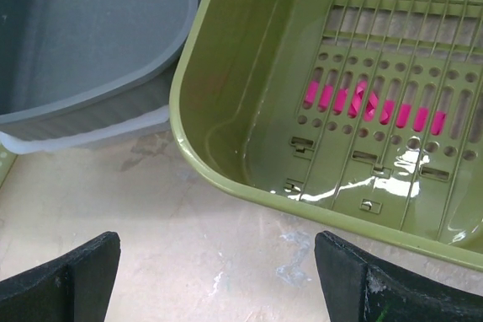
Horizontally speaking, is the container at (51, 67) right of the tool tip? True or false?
false
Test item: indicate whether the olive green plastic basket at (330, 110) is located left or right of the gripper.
right
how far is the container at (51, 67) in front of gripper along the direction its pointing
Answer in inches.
11.0 inches
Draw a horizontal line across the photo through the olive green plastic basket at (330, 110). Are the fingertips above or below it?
below
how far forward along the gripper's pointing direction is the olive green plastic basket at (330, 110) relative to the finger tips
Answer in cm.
21.4 centimetres
